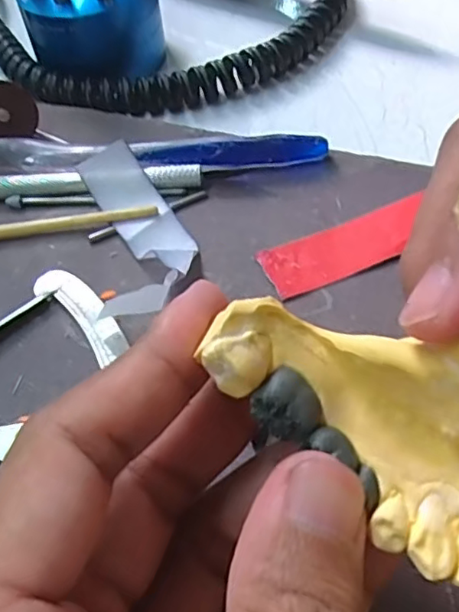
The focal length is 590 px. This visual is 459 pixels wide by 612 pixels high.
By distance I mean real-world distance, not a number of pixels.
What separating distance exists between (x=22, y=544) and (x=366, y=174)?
0.168 m

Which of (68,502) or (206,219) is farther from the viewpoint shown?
(206,219)

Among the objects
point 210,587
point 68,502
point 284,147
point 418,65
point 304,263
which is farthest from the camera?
point 418,65

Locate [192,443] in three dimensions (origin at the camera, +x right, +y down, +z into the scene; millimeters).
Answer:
(-8, 28, 121)

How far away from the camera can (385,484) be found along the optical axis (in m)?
0.102

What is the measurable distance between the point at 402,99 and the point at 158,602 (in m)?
0.205

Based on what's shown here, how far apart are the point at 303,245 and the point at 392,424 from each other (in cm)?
9.6

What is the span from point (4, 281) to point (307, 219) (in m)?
0.103

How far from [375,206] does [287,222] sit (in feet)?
0.100

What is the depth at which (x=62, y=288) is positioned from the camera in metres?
0.184

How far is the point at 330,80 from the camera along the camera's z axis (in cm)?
25.0

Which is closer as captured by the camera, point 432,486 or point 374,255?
point 432,486

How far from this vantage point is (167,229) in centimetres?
20.0

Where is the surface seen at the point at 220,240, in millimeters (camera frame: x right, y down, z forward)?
(-3, -22, 198)

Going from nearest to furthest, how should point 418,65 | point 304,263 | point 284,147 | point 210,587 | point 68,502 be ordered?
point 68,502, point 210,587, point 304,263, point 284,147, point 418,65

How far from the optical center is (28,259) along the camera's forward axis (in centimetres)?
19.6

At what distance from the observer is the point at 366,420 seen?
0.107 m

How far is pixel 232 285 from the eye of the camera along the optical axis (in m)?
0.186

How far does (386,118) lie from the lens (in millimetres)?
234

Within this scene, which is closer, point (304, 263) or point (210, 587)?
point (210, 587)

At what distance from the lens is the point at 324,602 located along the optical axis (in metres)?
0.087

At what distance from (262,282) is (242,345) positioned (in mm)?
84

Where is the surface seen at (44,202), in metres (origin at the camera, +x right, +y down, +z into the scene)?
(-0.066, -0.037, 0.210)
